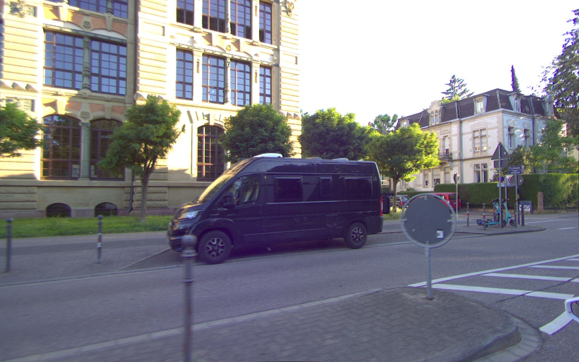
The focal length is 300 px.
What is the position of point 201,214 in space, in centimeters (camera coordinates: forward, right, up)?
(669, -204, -67)

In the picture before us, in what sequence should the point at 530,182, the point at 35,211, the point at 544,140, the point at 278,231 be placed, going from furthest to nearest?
the point at 544,140
the point at 530,182
the point at 35,211
the point at 278,231

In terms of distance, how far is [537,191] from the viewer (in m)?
24.4

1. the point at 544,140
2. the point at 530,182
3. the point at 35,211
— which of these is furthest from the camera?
the point at 544,140

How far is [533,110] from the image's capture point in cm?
3597

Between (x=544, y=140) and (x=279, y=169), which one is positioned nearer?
(x=279, y=169)

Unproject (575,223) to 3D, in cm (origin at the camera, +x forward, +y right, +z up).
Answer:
(1428, 1364, -189)

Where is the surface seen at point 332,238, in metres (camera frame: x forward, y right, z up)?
(9.79, 1.33, -1.75)

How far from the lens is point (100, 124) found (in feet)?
66.5

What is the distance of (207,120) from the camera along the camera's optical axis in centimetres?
1897

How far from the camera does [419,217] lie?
3.91 m

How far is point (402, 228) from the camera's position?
399 centimetres

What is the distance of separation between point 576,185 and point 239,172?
34770mm

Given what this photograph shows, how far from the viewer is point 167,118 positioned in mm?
12366

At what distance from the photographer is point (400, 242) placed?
29.7ft

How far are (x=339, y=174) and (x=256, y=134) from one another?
6373 millimetres

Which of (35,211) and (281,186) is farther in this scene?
(35,211)

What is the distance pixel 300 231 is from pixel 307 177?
1.36 metres

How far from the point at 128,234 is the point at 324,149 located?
34.1 ft

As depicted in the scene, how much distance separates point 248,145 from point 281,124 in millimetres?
2046

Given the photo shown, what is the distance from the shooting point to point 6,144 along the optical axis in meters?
10.8

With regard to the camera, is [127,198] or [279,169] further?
[127,198]

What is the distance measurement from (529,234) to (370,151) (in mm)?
9925
